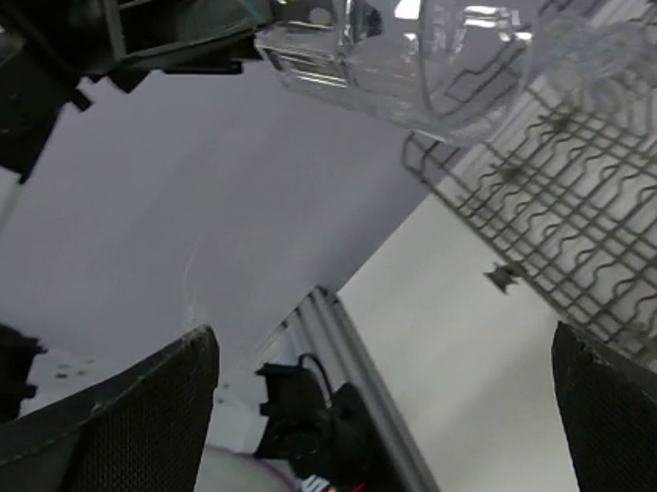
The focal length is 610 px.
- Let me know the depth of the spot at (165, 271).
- Somewhere near 84.0 cm.
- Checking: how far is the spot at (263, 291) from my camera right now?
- The depth is 89.2 cm.
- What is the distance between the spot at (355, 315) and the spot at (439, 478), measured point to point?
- About 28.0 cm apart.
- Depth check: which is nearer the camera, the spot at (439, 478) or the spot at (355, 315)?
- Should be the spot at (439, 478).
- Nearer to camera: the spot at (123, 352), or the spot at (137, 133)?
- the spot at (137, 133)
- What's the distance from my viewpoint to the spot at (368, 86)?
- It's about 22.0 cm away.
